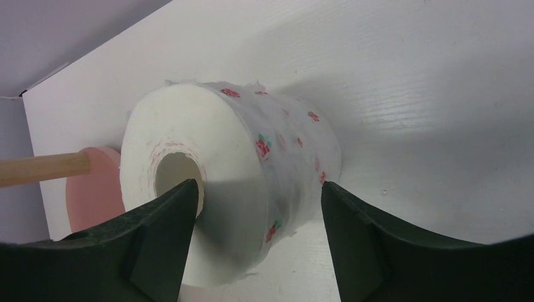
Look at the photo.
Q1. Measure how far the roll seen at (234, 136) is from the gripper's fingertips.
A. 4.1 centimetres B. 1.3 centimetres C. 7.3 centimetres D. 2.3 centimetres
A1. A.

